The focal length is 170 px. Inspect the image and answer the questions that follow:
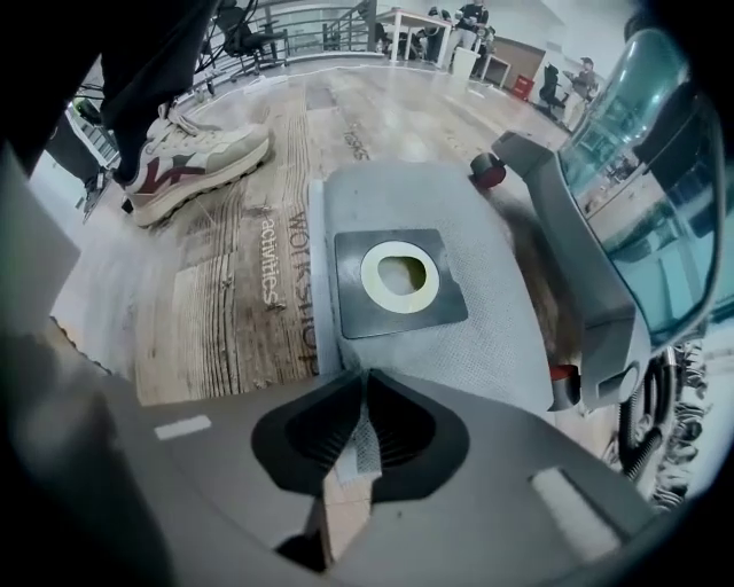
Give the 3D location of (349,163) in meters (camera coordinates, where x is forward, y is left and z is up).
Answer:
(0.214, 0.025, 0.176)

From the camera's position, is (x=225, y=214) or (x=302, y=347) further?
(x=225, y=214)

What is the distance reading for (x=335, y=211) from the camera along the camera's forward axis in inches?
6.52

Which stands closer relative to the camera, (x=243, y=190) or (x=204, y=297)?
(x=204, y=297)

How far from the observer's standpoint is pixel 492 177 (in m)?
0.200

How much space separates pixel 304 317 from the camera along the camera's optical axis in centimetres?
14.3

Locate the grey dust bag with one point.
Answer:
[459,287]

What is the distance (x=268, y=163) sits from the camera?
215 millimetres

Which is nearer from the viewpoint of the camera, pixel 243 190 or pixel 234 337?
pixel 234 337

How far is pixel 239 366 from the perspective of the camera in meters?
0.125

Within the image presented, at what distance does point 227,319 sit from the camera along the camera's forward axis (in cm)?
13.8

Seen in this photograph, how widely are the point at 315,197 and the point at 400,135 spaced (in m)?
0.221

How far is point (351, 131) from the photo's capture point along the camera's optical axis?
0.252 metres

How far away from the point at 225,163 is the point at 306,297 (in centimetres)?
24.3

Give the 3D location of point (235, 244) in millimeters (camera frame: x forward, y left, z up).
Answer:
(165, 147, 48)

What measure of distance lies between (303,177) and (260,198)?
6.3cm

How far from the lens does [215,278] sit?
0.151 m

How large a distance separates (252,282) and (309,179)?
0.493ft
